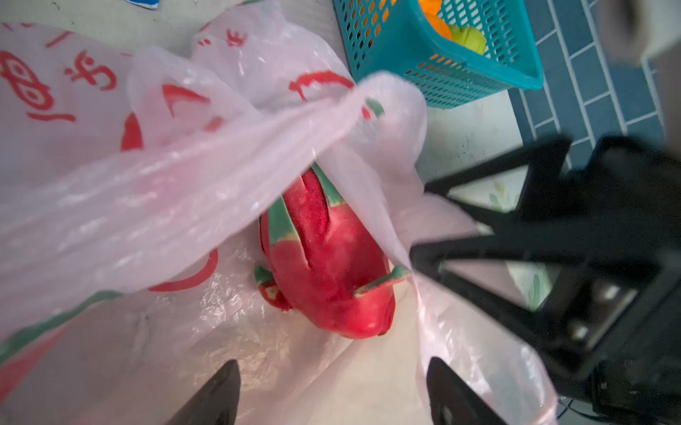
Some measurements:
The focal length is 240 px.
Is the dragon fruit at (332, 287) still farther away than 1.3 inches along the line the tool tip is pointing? Yes.
